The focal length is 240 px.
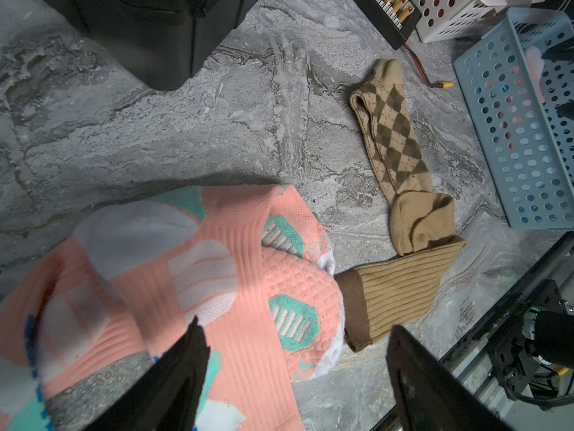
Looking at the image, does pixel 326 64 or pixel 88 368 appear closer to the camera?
pixel 88 368

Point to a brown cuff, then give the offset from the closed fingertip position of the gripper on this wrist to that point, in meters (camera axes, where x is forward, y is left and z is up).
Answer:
(355,307), offset (0.145, -0.064, -0.040)

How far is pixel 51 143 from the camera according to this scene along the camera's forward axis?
0.176 metres

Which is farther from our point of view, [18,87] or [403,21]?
[403,21]

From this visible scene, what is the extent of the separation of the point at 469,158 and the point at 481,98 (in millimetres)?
87

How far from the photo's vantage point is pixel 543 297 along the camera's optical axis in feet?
1.157

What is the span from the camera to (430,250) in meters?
0.274

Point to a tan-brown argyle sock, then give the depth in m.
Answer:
[396, 134], 0.286 m

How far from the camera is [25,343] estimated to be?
14.0 cm

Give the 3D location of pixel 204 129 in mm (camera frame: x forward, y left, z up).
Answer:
(215, 73, 72)

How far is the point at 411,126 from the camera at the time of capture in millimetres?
294

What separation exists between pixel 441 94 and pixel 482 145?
103 millimetres

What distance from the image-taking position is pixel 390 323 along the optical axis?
254 millimetres

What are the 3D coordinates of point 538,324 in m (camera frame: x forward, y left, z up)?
(0.314, -0.340, -0.138)

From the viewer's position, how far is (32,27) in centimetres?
17.8

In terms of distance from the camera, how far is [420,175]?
0.934 feet

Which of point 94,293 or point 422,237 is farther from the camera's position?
point 422,237

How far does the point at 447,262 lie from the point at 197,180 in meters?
0.283

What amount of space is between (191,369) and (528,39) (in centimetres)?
63.7
